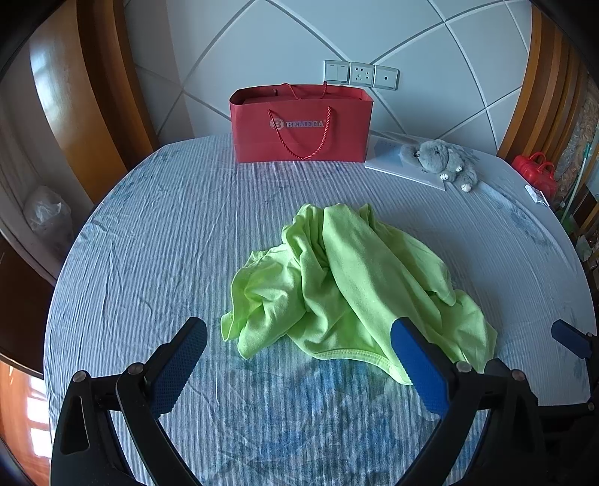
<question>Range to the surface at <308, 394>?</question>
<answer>about 24.1 cm</answer>
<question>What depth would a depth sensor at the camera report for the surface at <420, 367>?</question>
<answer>about 8.0 cm</answer>
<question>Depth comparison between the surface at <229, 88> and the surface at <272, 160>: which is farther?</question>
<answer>the surface at <229, 88></answer>
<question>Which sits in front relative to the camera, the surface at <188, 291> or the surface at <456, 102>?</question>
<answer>the surface at <188, 291></answer>
